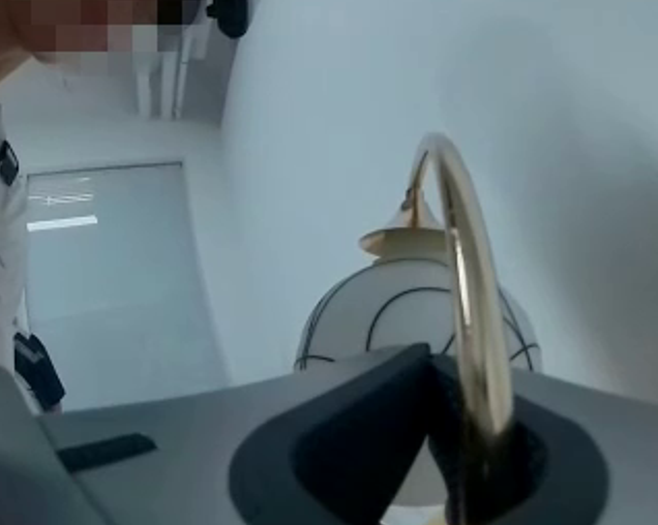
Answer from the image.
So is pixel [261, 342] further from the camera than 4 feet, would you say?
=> yes
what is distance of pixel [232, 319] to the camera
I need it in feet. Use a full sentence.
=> The photo places pixel [232, 319] at a depth of 6.6 feet.
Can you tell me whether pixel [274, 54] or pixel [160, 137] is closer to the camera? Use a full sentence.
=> Comparing pixel [274, 54] with pixel [160, 137], the nearer to the camera is pixel [274, 54].
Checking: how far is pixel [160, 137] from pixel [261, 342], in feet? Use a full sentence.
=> The direct distance between pixel [160, 137] and pixel [261, 342] works out to 5.0 feet.
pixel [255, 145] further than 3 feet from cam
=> yes
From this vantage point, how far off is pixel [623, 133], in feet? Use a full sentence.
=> The camera sees pixel [623, 133] at a depth of 0.7 feet.
